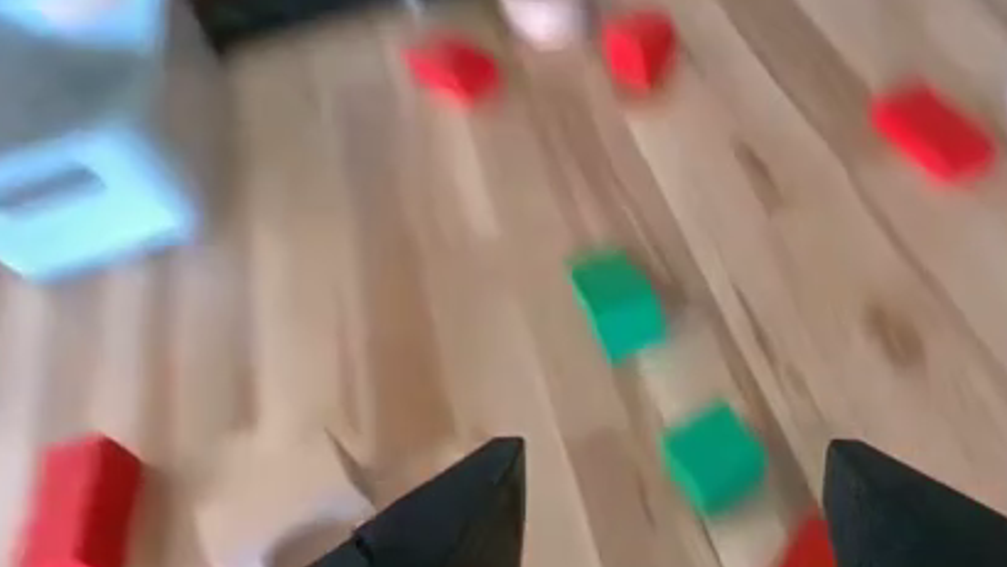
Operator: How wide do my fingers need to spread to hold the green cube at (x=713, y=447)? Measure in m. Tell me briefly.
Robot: 0.035 m
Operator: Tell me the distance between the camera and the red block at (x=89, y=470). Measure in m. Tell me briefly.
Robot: The camera is 0.342 m from the red block at (x=89, y=470).
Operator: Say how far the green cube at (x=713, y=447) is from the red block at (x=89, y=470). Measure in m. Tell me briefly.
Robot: Estimated: 0.269 m.
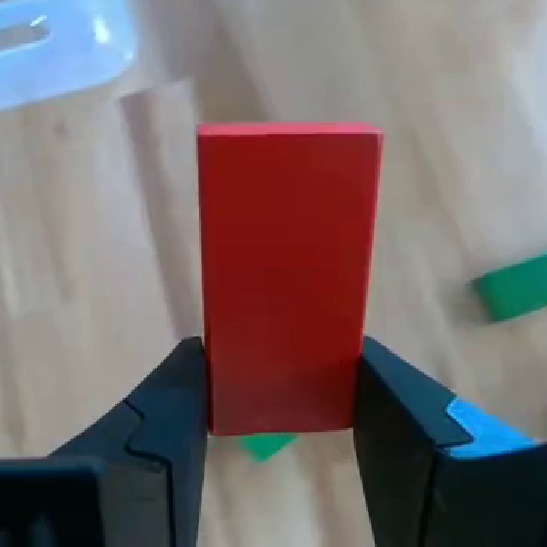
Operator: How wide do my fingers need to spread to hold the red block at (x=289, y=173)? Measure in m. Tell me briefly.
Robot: 0.028 m
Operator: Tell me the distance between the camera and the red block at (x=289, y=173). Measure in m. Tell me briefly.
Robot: The camera is 0.078 m from the red block at (x=289, y=173).
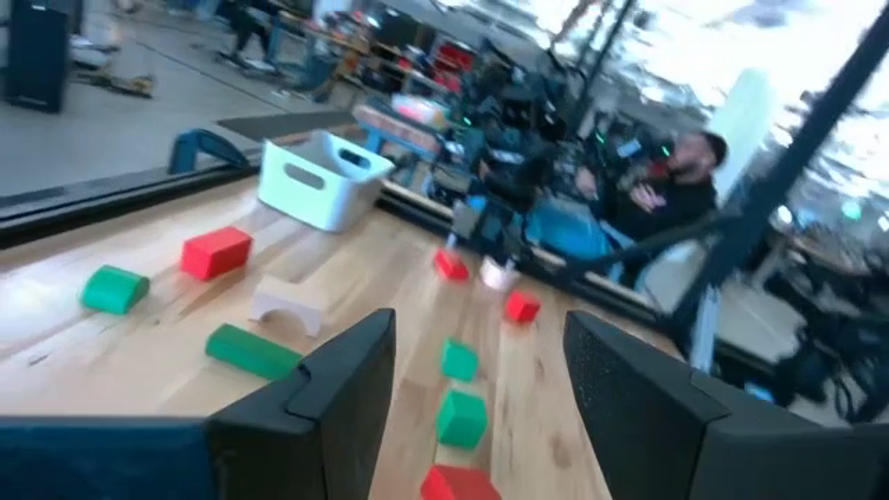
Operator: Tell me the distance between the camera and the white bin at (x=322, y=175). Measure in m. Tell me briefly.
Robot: The camera is 0.571 m from the white bin at (x=322, y=175).
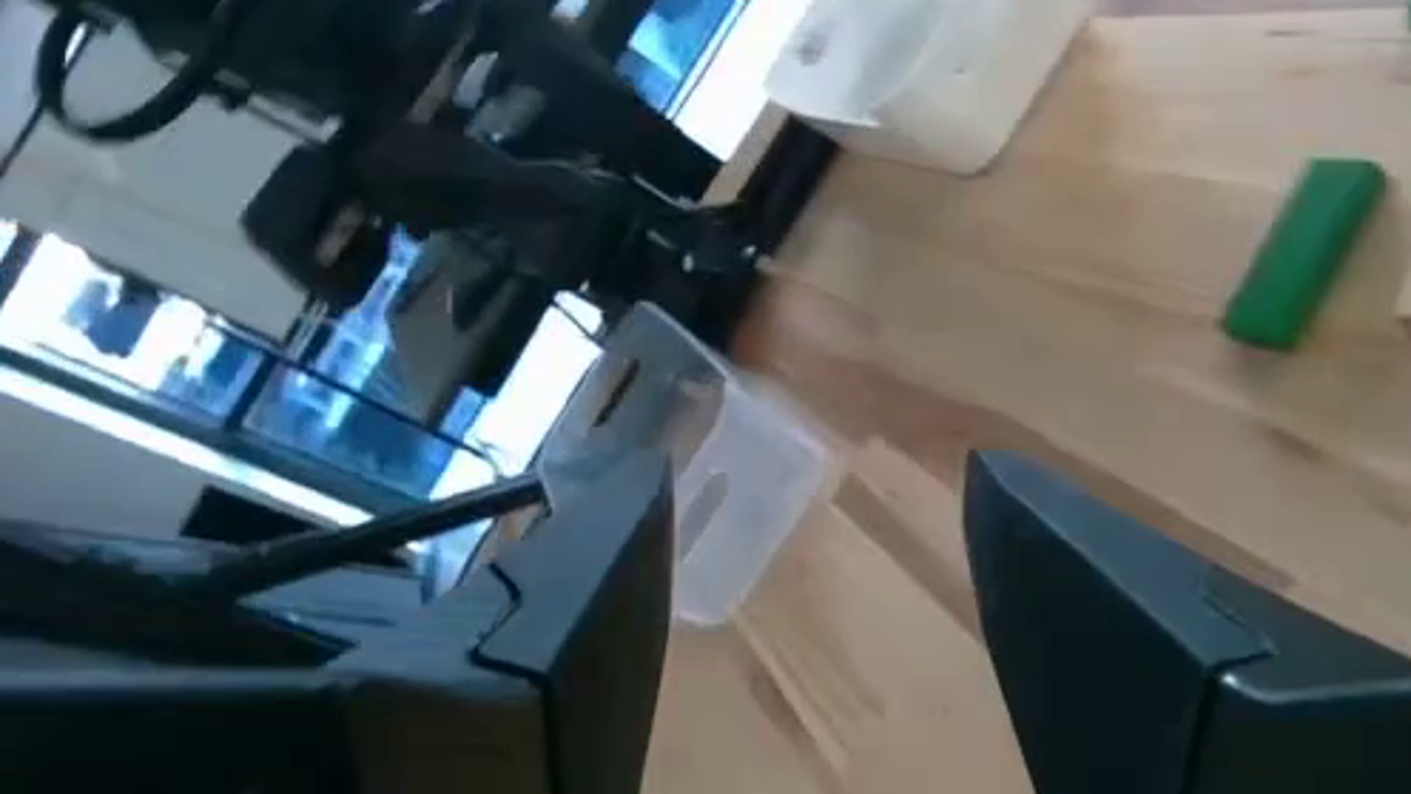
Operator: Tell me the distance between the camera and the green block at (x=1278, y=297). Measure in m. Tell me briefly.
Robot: The camera is 0.338 m from the green block at (x=1278, y=297).
